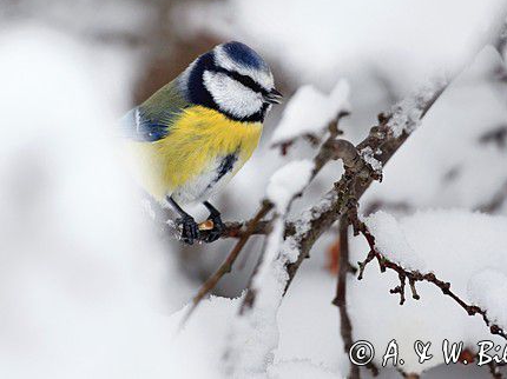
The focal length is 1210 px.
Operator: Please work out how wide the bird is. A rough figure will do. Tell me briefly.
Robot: roughly 0.05 m
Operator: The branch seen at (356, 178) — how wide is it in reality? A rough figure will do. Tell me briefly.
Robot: Looks like 0.01 m.
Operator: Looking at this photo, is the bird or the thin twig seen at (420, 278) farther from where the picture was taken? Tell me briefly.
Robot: Farther: the bird
